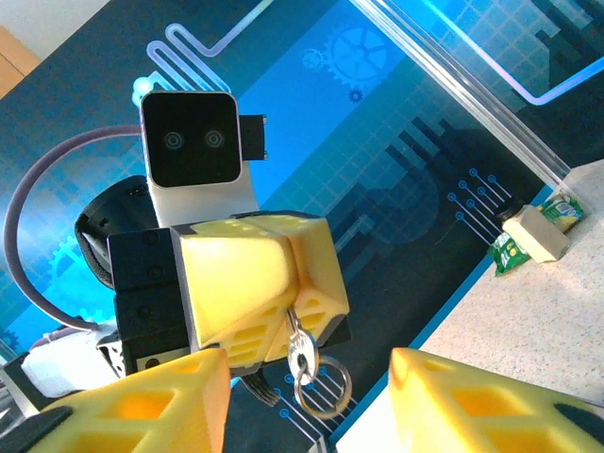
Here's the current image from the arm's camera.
The distance from the fingertips to the small silvery key seen at (300, 351) is 0.6 cm.
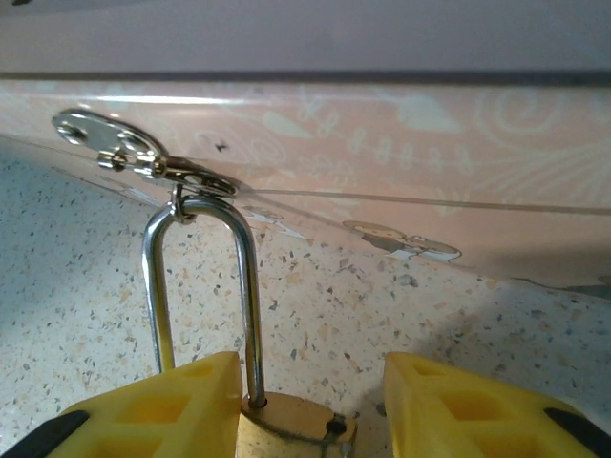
The distance from the fingertips to the metal hasp seen at (107, 141) is 6.8 cm.
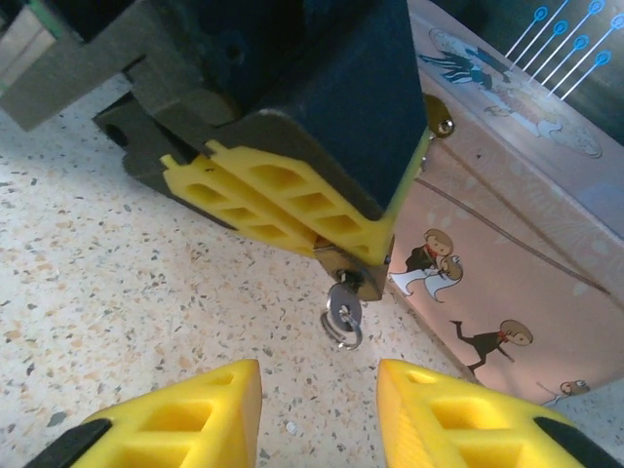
The distance from the fingertips to the key seen at (343, 314) is 2.1 cm.
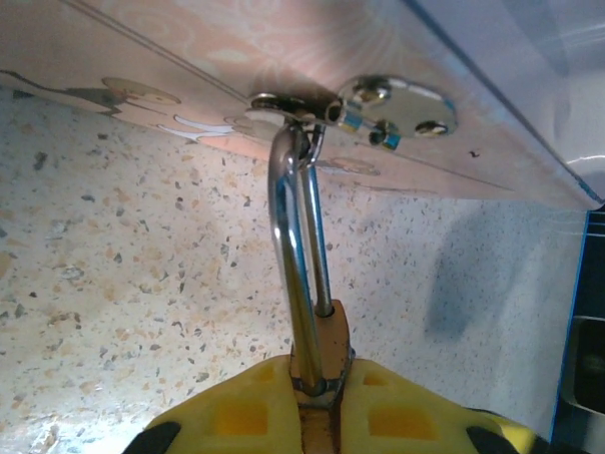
The distance from the fingertips to the padlock seen at (327, 327) is 1.4 cm.
